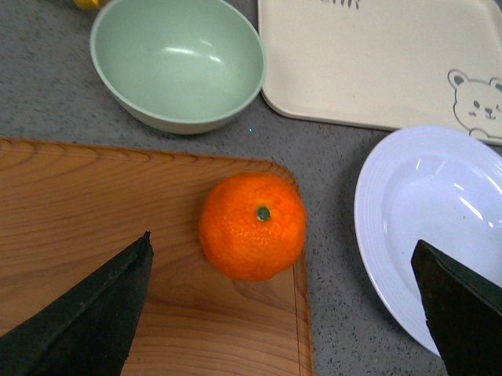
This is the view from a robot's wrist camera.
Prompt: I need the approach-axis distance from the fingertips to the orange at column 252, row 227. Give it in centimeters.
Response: The orange at column 252, row 227 is 6.9 centimeters ahead.

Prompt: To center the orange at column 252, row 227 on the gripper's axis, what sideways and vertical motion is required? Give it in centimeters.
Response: It's 0.9 centimeters to the left and 4.2 centimeters down in the gripper's frame.

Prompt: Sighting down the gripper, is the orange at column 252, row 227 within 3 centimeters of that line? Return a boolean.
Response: false

